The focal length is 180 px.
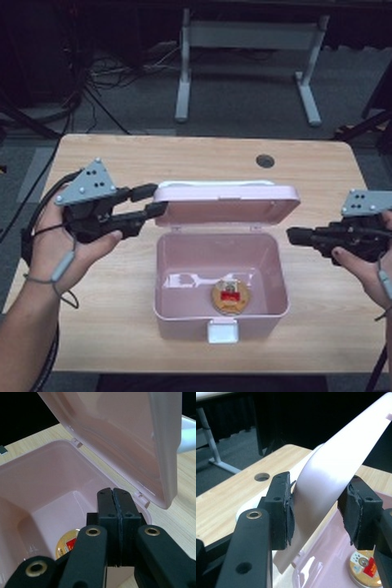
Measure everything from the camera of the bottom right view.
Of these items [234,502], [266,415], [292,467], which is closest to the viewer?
[234,502]

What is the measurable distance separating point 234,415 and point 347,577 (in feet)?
7.80

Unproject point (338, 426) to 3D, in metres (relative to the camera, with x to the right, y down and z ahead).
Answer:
(0.282, -0.400, 1.108)

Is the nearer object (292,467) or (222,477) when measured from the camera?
(292,467)

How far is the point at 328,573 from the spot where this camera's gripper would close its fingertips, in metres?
0.26

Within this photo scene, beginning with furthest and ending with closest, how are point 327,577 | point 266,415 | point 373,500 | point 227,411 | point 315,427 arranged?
point 227,411, point 266,415, point 315,427, point 327,577, point 373,500

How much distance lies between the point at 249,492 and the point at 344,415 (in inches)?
32.15

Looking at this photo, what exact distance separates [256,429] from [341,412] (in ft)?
2.58

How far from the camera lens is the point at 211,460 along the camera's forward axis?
188.4 cm

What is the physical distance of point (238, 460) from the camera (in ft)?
6.33

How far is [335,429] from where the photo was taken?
113.2 cm

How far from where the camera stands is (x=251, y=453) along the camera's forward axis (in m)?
2.03

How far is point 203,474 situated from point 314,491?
191.6cm

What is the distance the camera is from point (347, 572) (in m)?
0.32

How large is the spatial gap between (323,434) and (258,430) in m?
0.61

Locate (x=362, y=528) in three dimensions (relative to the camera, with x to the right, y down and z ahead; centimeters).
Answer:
(3.1, 1.7, 7.9)

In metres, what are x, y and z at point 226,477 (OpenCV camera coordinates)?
(-0.638, -0.120, 1.714)

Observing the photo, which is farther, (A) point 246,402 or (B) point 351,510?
(A) point 246,402

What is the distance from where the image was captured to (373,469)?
583 mm

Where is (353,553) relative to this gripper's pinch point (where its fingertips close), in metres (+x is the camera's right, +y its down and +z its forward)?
(0.103, 0.118, 0.232)

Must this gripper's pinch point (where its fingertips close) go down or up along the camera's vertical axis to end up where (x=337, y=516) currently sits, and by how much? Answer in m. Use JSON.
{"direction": "down", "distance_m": 0.039}

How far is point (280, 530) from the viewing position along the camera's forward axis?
0.08 metres

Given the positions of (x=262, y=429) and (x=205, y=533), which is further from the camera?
(x=262, y=429)

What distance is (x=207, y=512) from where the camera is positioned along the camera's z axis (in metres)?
0.46

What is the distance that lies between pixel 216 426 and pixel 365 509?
2.40 meters

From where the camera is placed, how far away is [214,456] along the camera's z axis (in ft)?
5.81

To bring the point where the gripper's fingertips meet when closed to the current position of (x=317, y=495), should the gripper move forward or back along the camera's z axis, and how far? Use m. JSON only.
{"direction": "back", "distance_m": 0.023}
